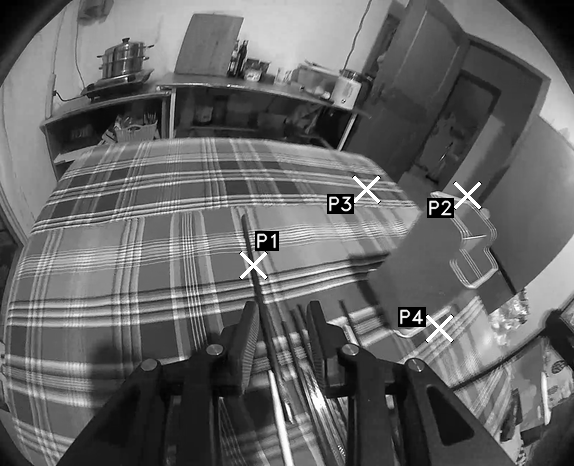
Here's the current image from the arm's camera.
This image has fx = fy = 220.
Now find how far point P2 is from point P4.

291.5 cm

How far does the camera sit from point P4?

24.8 cm

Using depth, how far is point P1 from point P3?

32.3 cm

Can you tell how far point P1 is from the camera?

23.5 cm

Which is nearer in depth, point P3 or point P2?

Point P3

